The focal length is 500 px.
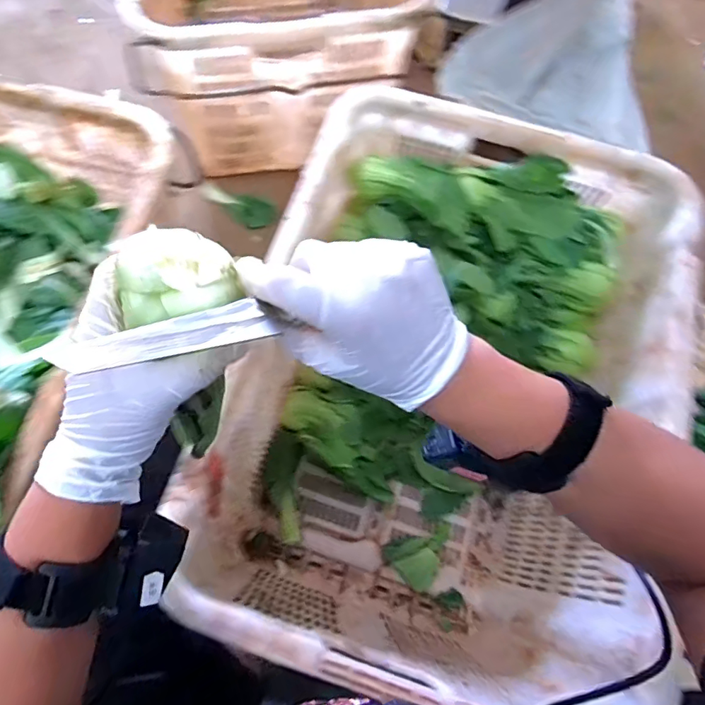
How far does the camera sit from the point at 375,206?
0.741m

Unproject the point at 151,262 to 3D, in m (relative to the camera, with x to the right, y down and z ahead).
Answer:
(-0.103, -0.046, 0.244)

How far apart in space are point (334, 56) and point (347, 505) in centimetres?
71.2

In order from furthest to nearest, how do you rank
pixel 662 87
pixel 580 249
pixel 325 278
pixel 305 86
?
pixel 662 87 → pixel 305 86 → pixel 580 249 → pixel 325 278

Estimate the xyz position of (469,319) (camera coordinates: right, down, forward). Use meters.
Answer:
(0.164, -0.049, 0.731)

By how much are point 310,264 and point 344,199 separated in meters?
0.504

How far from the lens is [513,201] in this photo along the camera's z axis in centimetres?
70.3

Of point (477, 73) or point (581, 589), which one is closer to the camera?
point (581, 589)

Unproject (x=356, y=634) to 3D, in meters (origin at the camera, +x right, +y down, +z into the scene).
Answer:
(0.001, 0.324, 0.582)

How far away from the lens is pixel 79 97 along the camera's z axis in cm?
59.3

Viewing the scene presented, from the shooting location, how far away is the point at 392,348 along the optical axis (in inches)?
10.22

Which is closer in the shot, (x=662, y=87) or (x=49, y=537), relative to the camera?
(x=49, y=537)

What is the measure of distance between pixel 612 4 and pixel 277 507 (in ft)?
4.557

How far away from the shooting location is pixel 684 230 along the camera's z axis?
0.630 m

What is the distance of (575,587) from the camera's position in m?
0.615

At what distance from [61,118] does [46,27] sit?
30.92 inches

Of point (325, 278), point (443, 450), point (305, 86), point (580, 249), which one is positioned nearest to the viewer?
point (325, 278)

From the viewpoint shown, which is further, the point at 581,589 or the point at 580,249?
the point at 580,249

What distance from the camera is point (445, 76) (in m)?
0.975

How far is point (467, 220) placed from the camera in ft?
2.381

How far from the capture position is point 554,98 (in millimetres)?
1129

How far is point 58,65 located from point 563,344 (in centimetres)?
111.0

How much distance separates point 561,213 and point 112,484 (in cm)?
65.1
